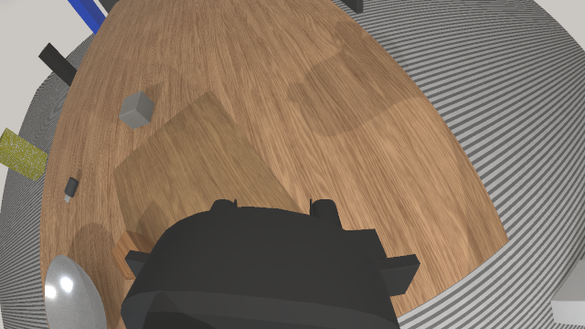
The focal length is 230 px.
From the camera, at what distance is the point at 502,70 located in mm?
1055

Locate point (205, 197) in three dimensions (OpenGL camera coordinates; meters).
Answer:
(-0.111, -0.043, -0.282)

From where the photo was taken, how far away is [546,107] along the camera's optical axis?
0.89m

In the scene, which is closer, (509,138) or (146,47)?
(146,47)

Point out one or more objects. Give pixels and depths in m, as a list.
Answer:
- charger [70, 188]: 0.320 m
- cube [136, 110]: 0.322 m
- bowl [71, 297]: 0.236 m
- block [130, 244]: 0.224 m

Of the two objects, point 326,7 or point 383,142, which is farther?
point 326,7

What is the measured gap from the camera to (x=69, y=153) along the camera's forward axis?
0.39 m

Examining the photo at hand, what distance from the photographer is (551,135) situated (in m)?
0.82

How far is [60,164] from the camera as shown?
385 millimetres

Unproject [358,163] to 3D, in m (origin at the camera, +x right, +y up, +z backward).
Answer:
(0.078, 0.002, -0.269)

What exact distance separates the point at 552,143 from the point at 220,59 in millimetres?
1807

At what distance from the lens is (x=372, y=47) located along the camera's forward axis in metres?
0.34

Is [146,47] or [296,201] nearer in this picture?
[296,201]

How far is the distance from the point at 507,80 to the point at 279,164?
172.3 cm

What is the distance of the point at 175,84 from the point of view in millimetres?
387

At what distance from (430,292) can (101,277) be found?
463 millimetres

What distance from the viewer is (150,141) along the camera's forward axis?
0.34 meters

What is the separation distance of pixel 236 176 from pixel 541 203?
57.20 inches
